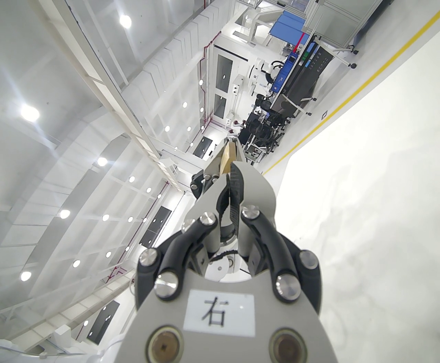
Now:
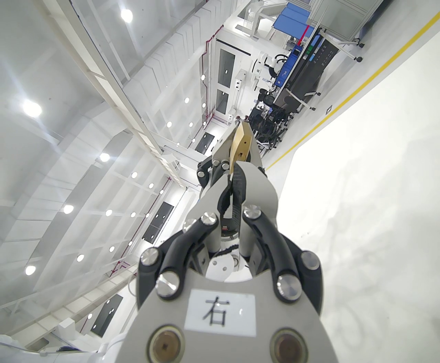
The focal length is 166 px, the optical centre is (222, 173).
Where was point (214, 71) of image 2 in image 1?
[212, 76]
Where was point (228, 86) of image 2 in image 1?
[226, 91]
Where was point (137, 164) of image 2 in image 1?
[135, 169]
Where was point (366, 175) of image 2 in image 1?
[353, 182]
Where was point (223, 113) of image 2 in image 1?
[221, 117]
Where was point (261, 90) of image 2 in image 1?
[258, 95]
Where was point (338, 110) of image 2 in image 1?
[333, 116]
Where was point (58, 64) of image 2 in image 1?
[57, 69]
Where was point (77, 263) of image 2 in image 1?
[73, 269]
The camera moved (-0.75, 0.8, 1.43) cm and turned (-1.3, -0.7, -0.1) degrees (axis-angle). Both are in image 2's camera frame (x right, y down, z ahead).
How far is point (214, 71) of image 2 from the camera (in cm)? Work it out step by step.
In image 1: (212, 76)
Lens distortion: small
Without the rotation = (212, 76) rotated by (1.3, 0.7, 0.1) degrees = (214, 71)
Shift in x = 214 - 214 = 0 px, too small to triangulate
Estimated depth ≈ 611.9 cm
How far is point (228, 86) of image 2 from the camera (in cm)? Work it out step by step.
In image 1: (226, 91)
Lens distortion: small
Without the rotation = (226, 91) rotated by (1.3, 0.7, 0.1) degrees = (228, 86)
Shift in x = 228 - 228 = 0 px, too small to triangulate
Estimated depth ≈ 637.9 cm
